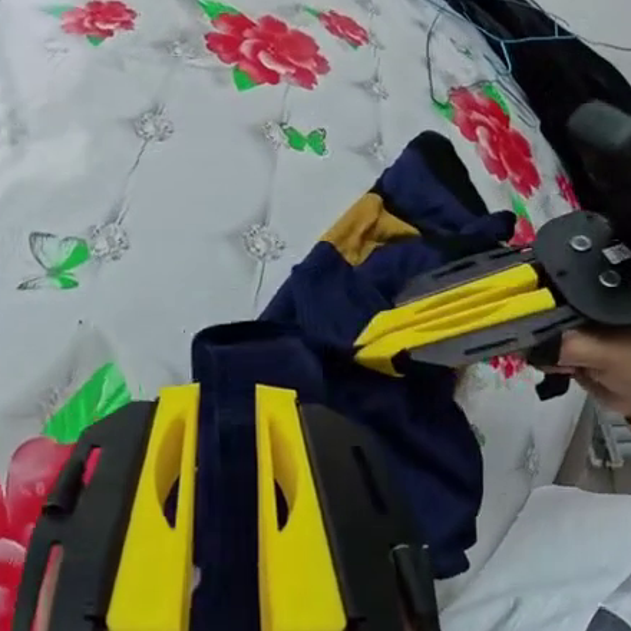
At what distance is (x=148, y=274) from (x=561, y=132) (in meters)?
0.904

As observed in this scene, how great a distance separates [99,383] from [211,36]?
43.9cm

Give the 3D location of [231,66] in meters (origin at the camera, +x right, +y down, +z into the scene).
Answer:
(-0.085, -0.298, 0.430)

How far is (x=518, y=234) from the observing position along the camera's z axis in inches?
23.68

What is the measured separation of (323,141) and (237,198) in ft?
0.484

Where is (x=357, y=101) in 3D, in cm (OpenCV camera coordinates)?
(6.4, -28.7, 51.3)

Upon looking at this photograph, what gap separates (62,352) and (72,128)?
0.713ft

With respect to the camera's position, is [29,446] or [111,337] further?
[111,337]

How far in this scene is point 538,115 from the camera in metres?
0.833

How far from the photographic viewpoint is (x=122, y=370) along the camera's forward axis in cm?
27.3

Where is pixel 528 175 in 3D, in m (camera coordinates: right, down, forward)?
(0.401, -0.270, 0.699)

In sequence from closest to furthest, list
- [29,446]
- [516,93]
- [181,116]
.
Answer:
[29,446] < [181,116] < [516,93]

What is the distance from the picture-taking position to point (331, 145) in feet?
1.497

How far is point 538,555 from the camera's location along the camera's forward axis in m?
0.338

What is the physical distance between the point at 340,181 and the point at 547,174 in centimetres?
56.3

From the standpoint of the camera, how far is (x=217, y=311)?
32.4 centimetres

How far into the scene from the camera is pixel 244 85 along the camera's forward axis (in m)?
0.428

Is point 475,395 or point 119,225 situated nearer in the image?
point 119,225

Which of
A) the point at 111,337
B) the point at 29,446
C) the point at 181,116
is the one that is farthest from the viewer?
the point at 181,116

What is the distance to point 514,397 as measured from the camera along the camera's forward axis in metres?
0.474

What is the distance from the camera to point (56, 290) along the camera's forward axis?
26.7cm

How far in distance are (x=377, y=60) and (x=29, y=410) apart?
25.91 inches
